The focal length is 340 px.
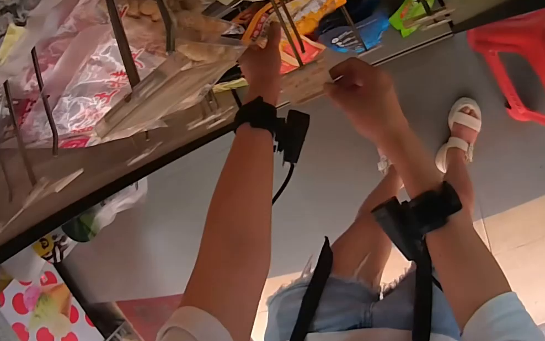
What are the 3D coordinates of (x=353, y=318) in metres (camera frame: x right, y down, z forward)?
(0.108, 0.209, 0.434)

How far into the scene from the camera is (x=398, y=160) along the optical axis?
12.28 inches

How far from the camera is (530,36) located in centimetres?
50.1

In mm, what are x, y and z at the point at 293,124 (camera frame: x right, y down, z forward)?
(26, -59, 432)

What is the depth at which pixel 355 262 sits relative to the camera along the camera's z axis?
0.57 m

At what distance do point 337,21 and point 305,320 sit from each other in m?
0.58

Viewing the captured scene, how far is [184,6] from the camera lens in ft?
1.28

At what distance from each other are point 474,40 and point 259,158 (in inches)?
34.11

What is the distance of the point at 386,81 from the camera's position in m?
0.34

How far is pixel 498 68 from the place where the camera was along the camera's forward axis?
2.424 feet

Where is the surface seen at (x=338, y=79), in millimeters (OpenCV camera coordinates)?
(76, -106, 380)

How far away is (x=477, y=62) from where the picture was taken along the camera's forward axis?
0.94 metres

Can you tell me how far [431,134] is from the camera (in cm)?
96.5

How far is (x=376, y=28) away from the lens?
69.5 cm

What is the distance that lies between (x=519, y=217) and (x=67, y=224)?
1580 millimetres
